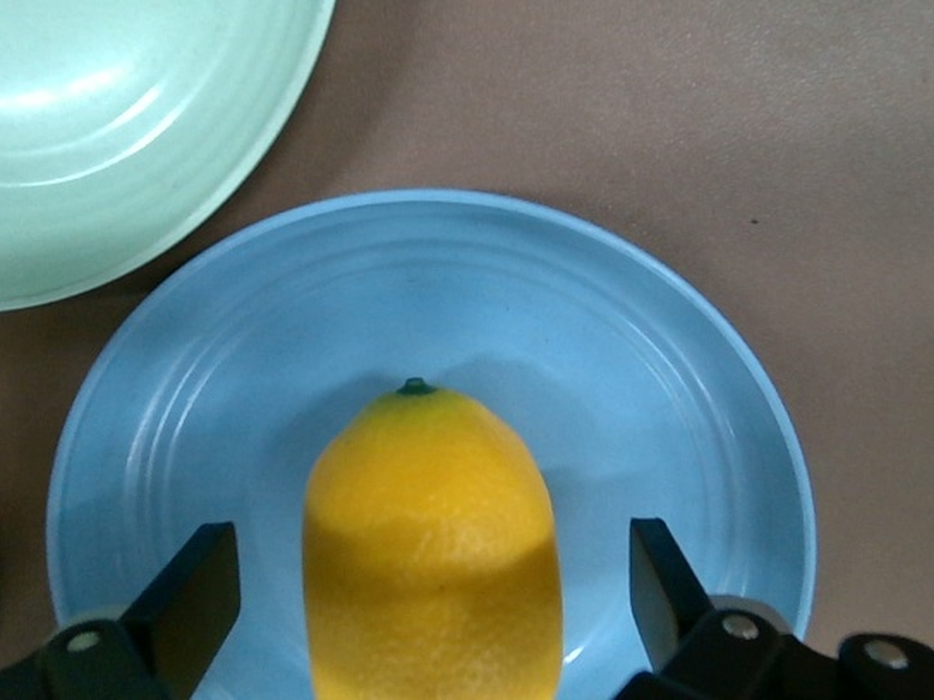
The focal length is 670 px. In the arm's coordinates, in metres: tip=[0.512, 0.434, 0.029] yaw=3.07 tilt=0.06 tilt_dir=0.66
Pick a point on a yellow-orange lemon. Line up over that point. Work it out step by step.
Yellow-orange lemon: at (431, 536)
Spot straight below the gripper: (434, 532)
Gap right in the image ≈ 0.002 m
Gap up in the image ≈ 0.013 m
Image right, in the arm's axes = (cos(yaw), sin(yaw)) = (cos(3.07), sin(3.07)) = (-0.997, 0.072)
Image up, in the arm's axes = (-sin(yaw), cos(yaw)) = (-0.072, -0.997)
Move = gap right · image right + gap up · image up = 0.002 · (-0.997, 0.072) + 0.013 · (-0.072, -0.997) = (-0.003, -0.013) m
New position = tip + move = (0.512, 0.434) + (-0.003, -0.013) = (0.509, 0.421) m
Distance to move = √((-0.003)² + (-0.013)²) = 0.013 m
Lined up already (within 0.02 m)? 0.013 < 0.02, so yes
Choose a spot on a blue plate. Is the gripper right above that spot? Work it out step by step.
Blue plate: at (663, 392)
Spot straight below the gripper: (434, 532)
Gap right in the image ≈ 0.058 m
Gap up in the image ≈ 0.031 m
Image right, in the arm's axes = (cos(yaw), sin(yaw)) = (cos(3.07), sin(3.07)) = (-0.997, 0.072)
Image up, in the arm's axes = (-sin(yaw), cos(yaw)) = (-0.072, -0.997)
Move = gap right · image right + gap up · image up = 0.058 · (-0.997, 0.072) + 0.031 · (-0.072, -0.997) = (-0.060, -0.027) m
New position = tip + move = (0.512, 0.434) + (-0.060, -0.027) = (0.452, 0.407) m
Distance to move = √((-0.060)² + (-0.027)²) = 0.066 m
Lined up (within 0.02 m)? 0.066 ≥ 0.02, so no
